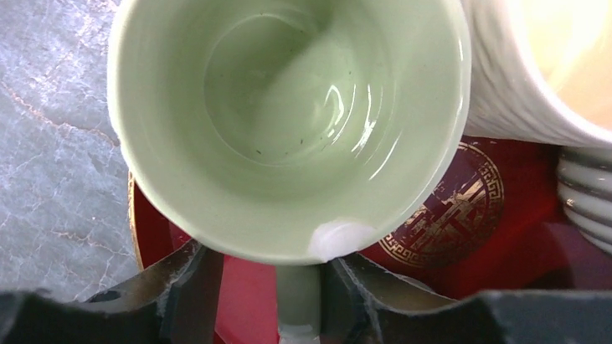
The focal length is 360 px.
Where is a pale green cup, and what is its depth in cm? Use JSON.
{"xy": [290, 85], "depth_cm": 15.0}
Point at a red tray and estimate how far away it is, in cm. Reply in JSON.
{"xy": [489, 238], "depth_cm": 19.4}
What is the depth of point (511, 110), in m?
0.103
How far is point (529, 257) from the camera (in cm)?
19.8
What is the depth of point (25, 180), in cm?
18.6
